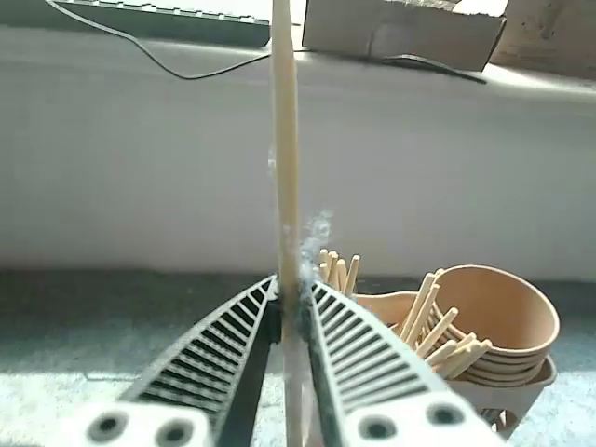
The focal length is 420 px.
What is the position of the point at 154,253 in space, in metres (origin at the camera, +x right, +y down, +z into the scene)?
(-0.180, 0.037, 0.529)

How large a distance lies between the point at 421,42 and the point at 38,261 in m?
0.50

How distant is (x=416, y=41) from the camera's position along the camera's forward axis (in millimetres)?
397

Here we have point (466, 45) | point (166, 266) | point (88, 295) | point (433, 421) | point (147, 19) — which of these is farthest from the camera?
point (166, 266)

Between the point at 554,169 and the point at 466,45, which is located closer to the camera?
the point at 466,45

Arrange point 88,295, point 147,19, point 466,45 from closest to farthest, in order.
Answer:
point 147,19 → point 466,45 → point 88,295

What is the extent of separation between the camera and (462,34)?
0.40 metres

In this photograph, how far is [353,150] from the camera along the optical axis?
0.48m

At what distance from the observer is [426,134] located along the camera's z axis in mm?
471

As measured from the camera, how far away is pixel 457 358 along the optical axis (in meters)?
0.23

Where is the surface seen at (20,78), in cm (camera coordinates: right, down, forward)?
(-26.7, -14.1, 40.6)

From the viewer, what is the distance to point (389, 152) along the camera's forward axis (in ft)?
1.58

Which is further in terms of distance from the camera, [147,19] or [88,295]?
[88,295]

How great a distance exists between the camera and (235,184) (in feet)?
1.60

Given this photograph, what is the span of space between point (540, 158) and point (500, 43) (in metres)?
0.14

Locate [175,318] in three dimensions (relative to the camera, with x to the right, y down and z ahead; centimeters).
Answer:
(-13.6, 10.5, 47.1)

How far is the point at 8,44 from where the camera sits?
360mm

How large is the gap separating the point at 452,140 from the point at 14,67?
0.45 metres

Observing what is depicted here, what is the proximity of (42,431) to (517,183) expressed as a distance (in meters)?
0.56

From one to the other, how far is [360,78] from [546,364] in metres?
0.29

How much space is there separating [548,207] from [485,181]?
0.333ft

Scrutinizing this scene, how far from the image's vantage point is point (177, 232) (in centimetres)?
51.6

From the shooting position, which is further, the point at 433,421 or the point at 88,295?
the point at 88,295
